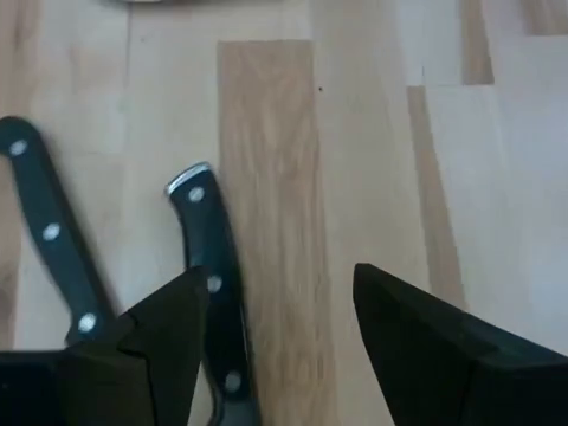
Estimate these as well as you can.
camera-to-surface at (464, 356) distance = 63 millimetres
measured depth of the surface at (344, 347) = 154 millimetres
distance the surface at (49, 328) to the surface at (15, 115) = 96 millimetres
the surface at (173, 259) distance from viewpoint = 155 millimetres
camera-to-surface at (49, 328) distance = 144 millimetres
